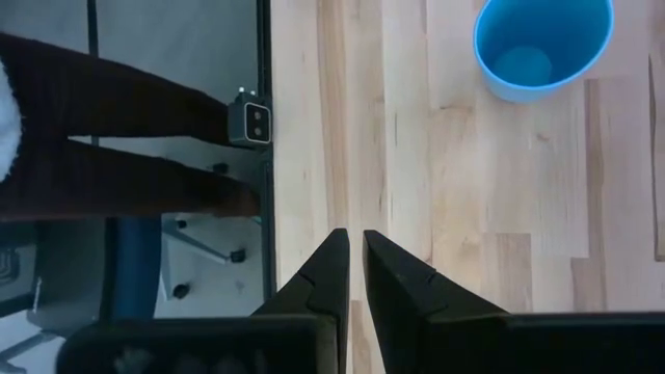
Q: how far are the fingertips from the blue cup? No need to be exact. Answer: ~29 centimetres
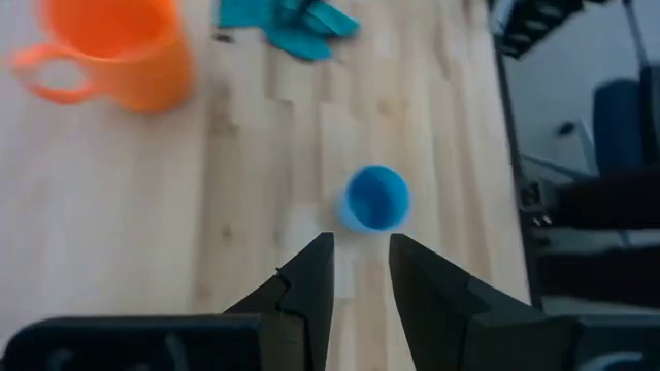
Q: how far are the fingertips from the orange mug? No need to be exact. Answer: ~30 centimetres
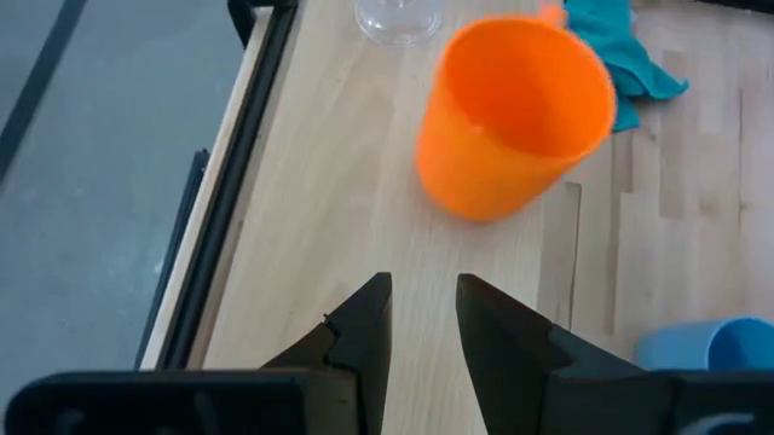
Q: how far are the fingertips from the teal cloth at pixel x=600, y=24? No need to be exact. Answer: ~45 centimetres
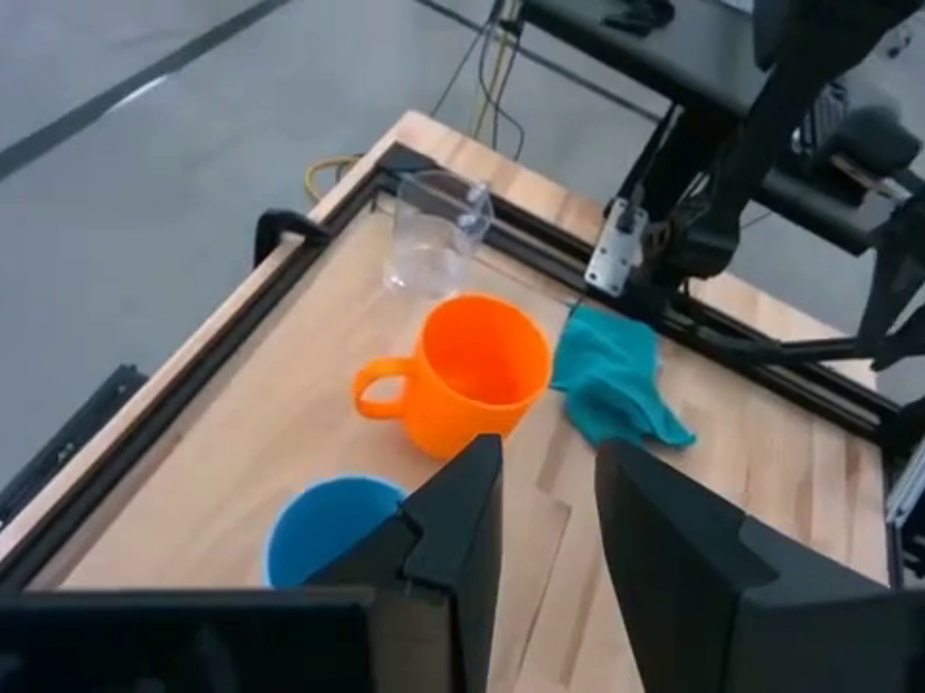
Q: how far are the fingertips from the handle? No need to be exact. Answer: ~28 centimetres
